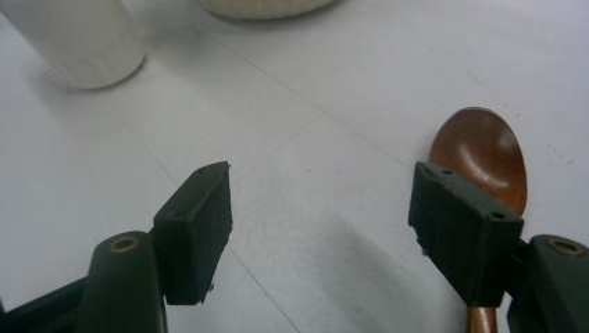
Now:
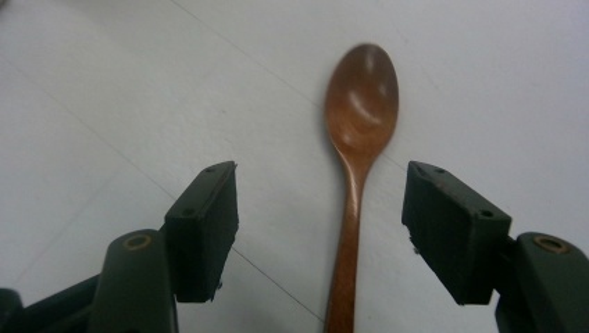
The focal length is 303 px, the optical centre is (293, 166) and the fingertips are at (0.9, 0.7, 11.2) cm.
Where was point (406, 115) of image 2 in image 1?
[537, 192]
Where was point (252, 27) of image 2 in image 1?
[343, 97]
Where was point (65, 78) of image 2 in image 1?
[160, 131]
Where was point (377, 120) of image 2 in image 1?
[503, 183]
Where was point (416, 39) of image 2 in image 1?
[530, 111]
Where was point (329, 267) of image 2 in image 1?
out of view
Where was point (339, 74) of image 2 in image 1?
[444, 136]
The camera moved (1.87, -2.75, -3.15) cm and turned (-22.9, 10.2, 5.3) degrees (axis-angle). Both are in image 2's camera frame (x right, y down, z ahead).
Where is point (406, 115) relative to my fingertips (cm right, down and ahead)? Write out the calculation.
In image 1: (537, 192)
Lens distortion: small
With the camera's turn undone = (537, 192) rotated by (22.9, -10.2, -5.3) degrees = (465, 52)
Shift in y = 52 - 115 = -63 px
Pixels from centre = 52 - 166 = -114 px
Depth = (focal length * move down - pixels from centre * move ahead) / shift = (303 * (-2.75) - (-114) * (-3.15)) / (-63) = (-833.25 - 359.1) / (-63) = -1192.35 / (-63) = 18.9 cm
Right of the camera = (x - centre x) * depth / focal length = (406 - 293) * 18.9 / 303 = 7.0 cm
Down from the camera = (y - centre y) * depth / focal length = (115 - 166) * 18.9 / 303 = -3.2 cm
From the fingertips = (right, down, depth) - fingertips = (7.0, -3.2, 18.9) - (0.9, 0.7, 11.2) = (6.1, -3.9, 7.7) cm
Between the fingers? no
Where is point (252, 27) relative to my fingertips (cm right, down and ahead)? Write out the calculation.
In image 1: (343, 97)
Lens distortion: small
With the camera's turn undone = (343, 97) rotated by (22.9, -10.2, -5.3) degrees = (278, -53)
Shift in y = -53 - 27 = -80 px
Pixels from centre = -53 - 166 = -219 px
Depth = (focal length * move down - pixels from centre * move ahead) / shift = (303 * (-2.75) - (-219) * (-3.15)) / (-80) = (-833.25 - 689.85) / (-80) = -1523.1 / (-80) = 19.0 cm
Right of the camera = (x - centre x) * depth / focal length = (252 - 293) * 19.0 / 303 = -2.6 cm
Down from the camera = (y - centre y) * depth / focal length = (27 - 166) * 19.0 / 303 = -8.7 cm
From the fingertips = (right, down, depth) - fingertips = (-2.6, -8.7, 19.0) - (0.9, 0.7, 11.2) = (-3.5, -9.4, 7.8) cm
Between the fingers? no
